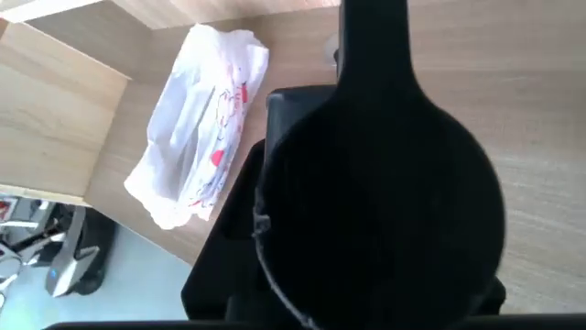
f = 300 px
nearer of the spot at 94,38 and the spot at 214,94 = spot at 214,94
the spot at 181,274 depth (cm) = 142.8
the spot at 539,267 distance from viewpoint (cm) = 27.8
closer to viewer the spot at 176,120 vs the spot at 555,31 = spot at 555,31
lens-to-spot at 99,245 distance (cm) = 169.9
